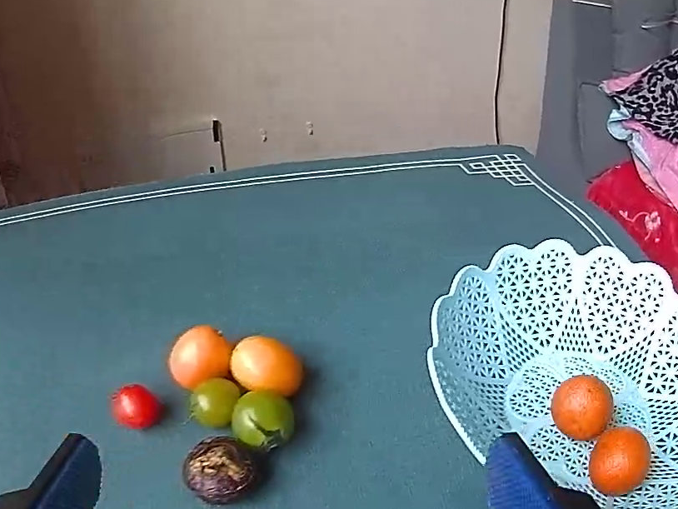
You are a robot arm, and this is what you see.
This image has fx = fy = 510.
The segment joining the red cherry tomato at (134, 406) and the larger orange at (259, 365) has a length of 7.9 centimeters.
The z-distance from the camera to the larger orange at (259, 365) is 29.5 centimeters.
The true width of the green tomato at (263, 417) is 3.4 centimeters.
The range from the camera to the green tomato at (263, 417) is 27.1 centimeters.
